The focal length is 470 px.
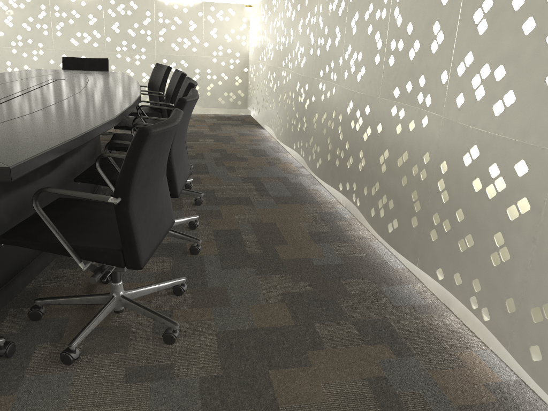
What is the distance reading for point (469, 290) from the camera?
173 centimetres

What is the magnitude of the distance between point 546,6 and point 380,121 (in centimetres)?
109

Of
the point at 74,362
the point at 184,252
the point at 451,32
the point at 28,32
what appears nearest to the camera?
the point at 74,362

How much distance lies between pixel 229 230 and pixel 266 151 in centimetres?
201

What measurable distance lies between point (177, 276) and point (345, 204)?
1.37m

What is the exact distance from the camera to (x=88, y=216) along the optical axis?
5.45 feet

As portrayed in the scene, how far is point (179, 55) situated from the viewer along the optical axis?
6022 mm

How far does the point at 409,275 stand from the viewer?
2216 millimetres

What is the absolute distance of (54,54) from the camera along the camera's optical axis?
18.9 feet

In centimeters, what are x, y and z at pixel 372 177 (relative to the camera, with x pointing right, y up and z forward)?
(52, 15, 250)

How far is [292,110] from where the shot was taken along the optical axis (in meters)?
4.08

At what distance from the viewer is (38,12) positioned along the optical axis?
556cm

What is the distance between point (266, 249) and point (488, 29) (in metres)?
1.38

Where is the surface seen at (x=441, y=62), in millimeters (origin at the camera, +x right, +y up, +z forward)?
(655, 557, 1853)

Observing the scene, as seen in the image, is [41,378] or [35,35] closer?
[41,378]

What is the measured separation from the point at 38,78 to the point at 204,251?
81.1 inches

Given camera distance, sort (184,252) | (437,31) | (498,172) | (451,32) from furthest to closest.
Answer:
(184,252)
(437,31)
(451,32)
(498,172)

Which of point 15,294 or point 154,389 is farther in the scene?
point 15,294

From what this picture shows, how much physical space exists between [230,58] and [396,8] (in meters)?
4.14

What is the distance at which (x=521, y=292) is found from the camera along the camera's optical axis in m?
1.45

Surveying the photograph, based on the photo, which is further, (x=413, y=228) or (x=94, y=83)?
(x=94, y=83)

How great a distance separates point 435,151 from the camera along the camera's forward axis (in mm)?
1904

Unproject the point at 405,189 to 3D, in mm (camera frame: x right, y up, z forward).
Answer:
(596, 71, 2145)
